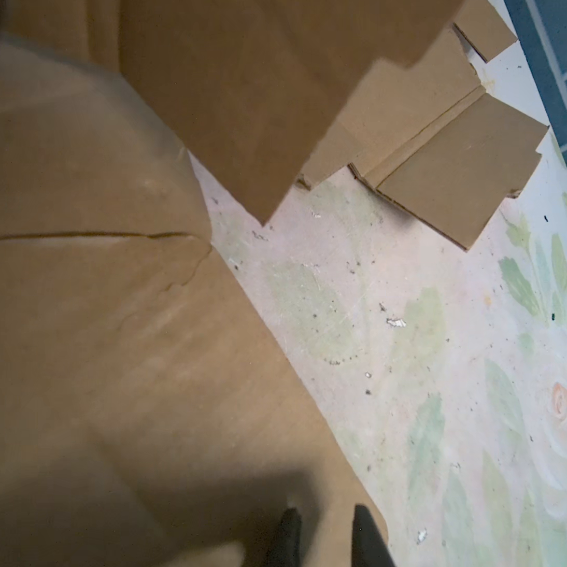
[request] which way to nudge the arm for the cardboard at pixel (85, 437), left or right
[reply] For the cardboard at pixel (85, 437), it's left.
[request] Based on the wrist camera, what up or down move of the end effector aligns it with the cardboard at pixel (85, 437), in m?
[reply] Should be 0.03m up.
